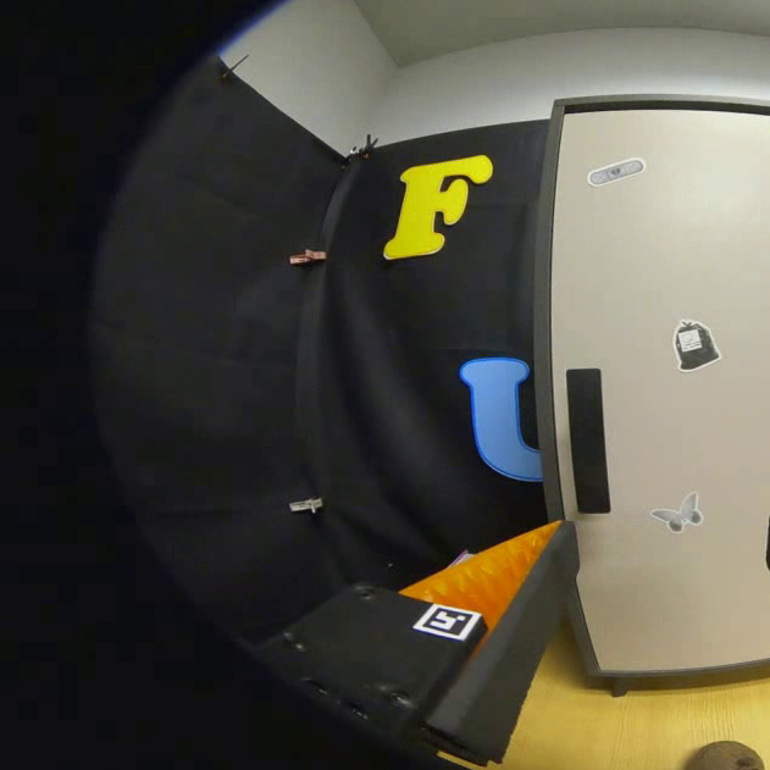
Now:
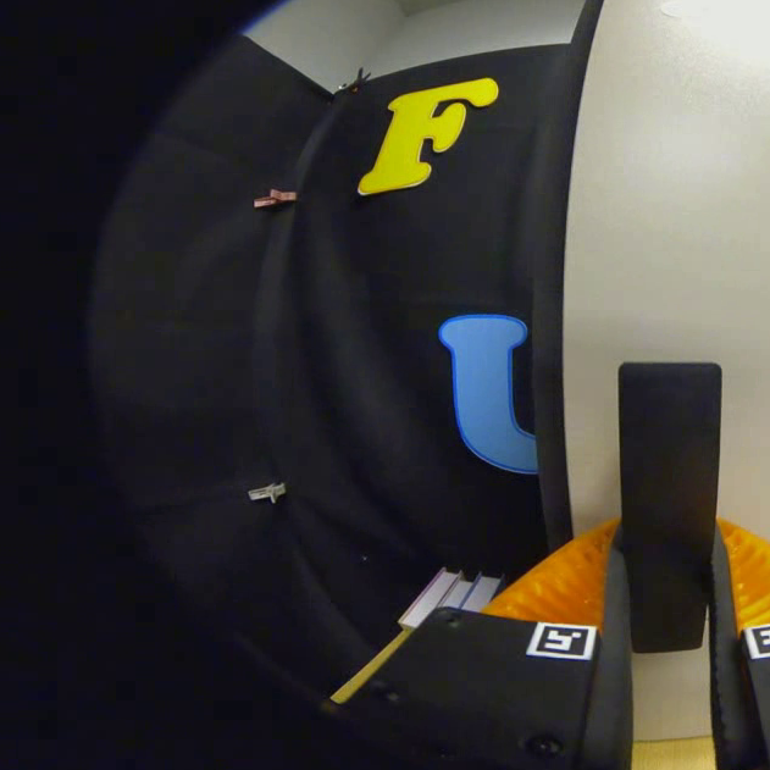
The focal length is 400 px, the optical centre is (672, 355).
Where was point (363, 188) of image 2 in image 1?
[387, 253]
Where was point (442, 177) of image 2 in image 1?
[454, 246]
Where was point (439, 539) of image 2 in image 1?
[463, 546]
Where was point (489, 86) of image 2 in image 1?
[485, 163]
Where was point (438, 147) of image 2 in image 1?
[448, 219]
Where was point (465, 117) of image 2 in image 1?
[468, 193]
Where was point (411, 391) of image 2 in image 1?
[438, 418]
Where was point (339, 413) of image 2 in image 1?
[376, 437]
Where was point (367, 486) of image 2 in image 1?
[399, 498]
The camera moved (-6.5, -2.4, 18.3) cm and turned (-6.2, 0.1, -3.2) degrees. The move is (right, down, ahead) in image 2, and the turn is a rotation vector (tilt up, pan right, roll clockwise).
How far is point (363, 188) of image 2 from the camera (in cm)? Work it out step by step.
Same point in image 1: (387, 253)
Lens distortion: too large to triangulate
Estimated depth ≈ 53.4 cm
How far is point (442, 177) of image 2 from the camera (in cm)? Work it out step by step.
Same point in image 1: (454, 246)
Lens distortion: too large to triangulate
Estimated depth ≈ 56.3 cm
